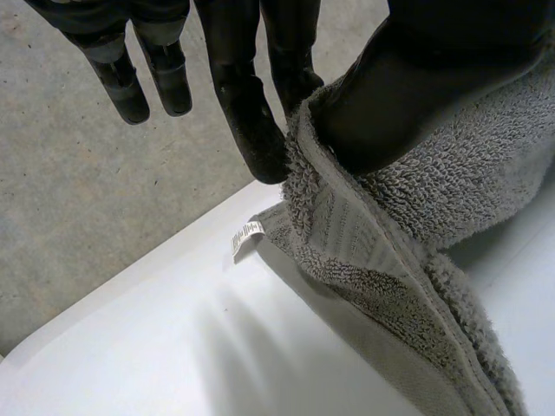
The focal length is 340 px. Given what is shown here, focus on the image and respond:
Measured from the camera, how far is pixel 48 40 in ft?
1.73

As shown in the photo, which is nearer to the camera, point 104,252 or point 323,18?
point 104,252

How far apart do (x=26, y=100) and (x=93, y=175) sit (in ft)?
0.48

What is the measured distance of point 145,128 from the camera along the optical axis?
598 millimetres

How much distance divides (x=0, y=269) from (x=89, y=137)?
0.25 metres

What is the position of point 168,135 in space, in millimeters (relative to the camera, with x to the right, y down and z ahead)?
(-199, -137, 616)

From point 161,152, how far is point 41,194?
203 mm

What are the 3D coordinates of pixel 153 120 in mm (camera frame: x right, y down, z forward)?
(-221, -162, 602)

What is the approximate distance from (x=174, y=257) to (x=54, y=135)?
282 millimetres

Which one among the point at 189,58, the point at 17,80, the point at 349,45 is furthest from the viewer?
the point at 349,45

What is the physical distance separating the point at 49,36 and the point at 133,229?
0.33 metres

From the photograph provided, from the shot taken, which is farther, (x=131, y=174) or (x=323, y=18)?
(x=323, y=18)

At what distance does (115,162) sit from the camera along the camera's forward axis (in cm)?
58.5

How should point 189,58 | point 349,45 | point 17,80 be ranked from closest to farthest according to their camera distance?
point 17,80
point 189,58
point 349,45

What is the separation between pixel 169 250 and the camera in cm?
56.1

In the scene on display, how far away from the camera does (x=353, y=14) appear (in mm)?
740

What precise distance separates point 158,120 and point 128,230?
0.669 feet

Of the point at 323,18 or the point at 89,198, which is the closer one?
the point at 89,198

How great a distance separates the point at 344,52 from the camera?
2.436 ft

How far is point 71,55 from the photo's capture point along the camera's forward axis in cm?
54.0

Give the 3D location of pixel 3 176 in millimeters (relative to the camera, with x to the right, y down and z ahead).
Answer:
(-427, -54, 523)

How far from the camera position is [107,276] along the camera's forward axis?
0.60 metres

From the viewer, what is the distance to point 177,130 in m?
0.62
